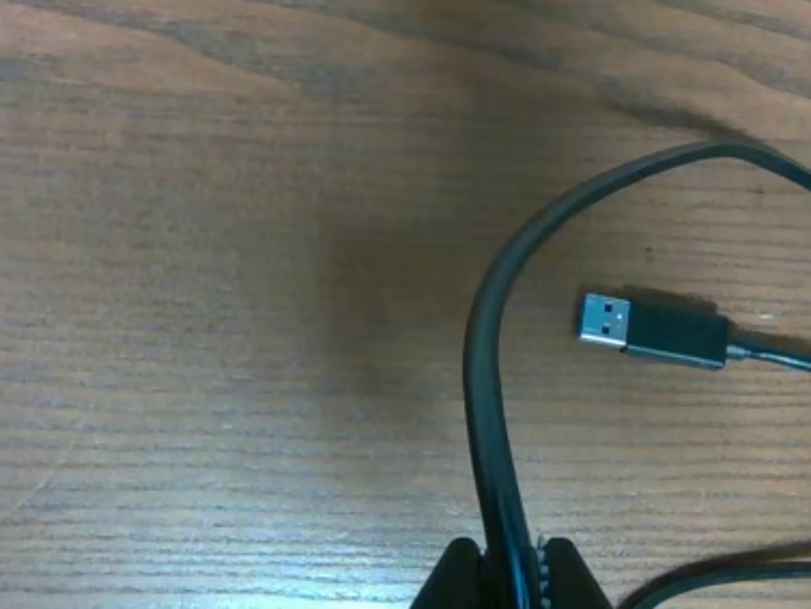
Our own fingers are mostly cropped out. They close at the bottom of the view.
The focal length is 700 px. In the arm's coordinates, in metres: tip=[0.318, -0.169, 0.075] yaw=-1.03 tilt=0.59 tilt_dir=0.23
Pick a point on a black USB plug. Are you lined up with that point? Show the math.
Black USB plug: pixel (655, 326)
Where the gripper would land: (442, 496)
Error right in the image ≈ 0.055 m
Error up in the image ≈ 0.044 m
Image right, in the arm's axes = (cos(yaw), sin(yaw)) = (cos(-1.03), sin(-1.03)) = (0.515, -0.857)
Image up, in the arm's axes = (-sin(yaw), cos(yaw)) = (0.857, 0.515)
Move = error right * image right + error up * image up = 0.055 * (0.515, -0.857) + 0.044 * (0.857, 0.515) = (0.066, -0.024) m
Goal = tip + move = (0.318, -0.169) + (0.066, -0.024) = (0.384, -0.193) m
Length of the move = sqrt(0.066^2 + (-0.024)^2) = 0.070 m
Lined up (within 0.02 m)? 0.070 >= 0.02, so no
